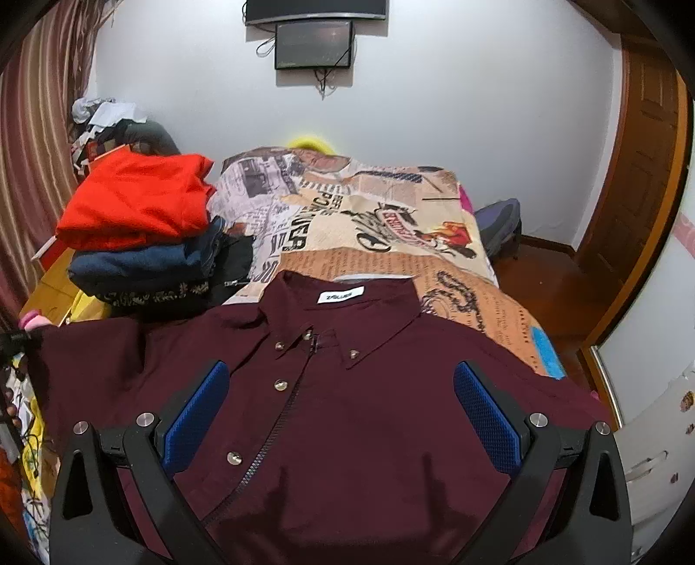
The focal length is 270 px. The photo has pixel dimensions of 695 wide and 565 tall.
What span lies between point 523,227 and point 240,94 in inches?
81.76

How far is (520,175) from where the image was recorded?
1.340 meters

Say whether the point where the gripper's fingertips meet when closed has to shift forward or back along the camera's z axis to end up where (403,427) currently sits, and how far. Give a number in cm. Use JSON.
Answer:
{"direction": "forward", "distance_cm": 6.5}

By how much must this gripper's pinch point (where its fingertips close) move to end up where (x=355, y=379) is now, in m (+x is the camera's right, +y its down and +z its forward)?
(0.014, 0.048, 0.111)

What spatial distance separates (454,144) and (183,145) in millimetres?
1689

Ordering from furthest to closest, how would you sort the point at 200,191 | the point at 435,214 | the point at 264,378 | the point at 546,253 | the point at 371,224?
the point at 546,253
the point at 435,214
the point at 371,224
the point at 200,191
the point at 264,378

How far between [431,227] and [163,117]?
176.9cm

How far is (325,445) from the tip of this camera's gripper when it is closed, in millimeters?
112

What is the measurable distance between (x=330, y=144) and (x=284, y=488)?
1.553 m

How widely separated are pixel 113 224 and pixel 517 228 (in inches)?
69.78

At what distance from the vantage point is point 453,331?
285mm

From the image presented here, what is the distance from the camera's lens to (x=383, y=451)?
7.13 inches

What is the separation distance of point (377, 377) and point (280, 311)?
137 millimetres

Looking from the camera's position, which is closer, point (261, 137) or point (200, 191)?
point (200, 191)

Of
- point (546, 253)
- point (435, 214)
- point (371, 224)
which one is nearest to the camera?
point (371, 224)

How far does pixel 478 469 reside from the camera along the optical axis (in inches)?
6.23

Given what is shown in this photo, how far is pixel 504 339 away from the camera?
0.306 metres

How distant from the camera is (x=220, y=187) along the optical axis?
625mm

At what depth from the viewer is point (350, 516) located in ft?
0.461

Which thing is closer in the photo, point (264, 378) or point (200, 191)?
point (264, 378)

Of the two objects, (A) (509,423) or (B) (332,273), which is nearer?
(A) (509,423)

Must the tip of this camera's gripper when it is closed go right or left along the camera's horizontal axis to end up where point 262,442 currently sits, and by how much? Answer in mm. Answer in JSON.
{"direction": "left", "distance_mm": 67}

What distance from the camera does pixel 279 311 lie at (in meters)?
0.308

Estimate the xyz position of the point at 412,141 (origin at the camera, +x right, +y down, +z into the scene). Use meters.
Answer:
(0.419, -0.835, 1.320)

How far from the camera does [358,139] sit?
52.77 inches

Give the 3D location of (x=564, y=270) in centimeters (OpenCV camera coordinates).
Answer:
(165.1, -13.3, 143.9)

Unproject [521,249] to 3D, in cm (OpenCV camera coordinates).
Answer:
(132.0, -28.6, 159.4)
